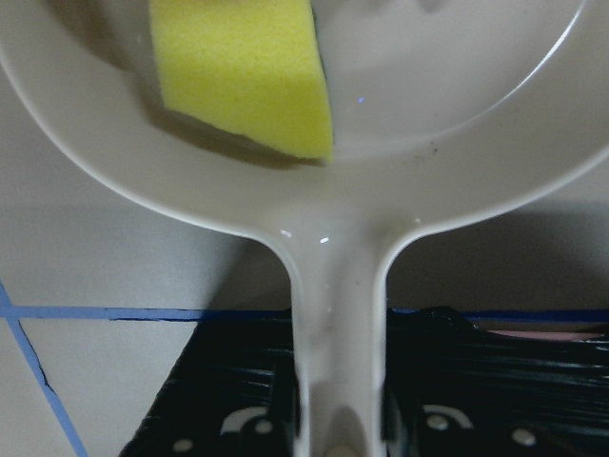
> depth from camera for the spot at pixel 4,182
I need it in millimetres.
About 237 millimetres.
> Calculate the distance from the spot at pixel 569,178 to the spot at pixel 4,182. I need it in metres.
Just about 0.266 metres.
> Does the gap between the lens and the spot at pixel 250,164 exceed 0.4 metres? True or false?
False.
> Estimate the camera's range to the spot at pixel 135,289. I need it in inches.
10.5 inches or so.
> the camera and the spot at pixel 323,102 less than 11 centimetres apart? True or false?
False.
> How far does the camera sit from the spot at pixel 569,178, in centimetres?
Close to 14.4 centimetres.
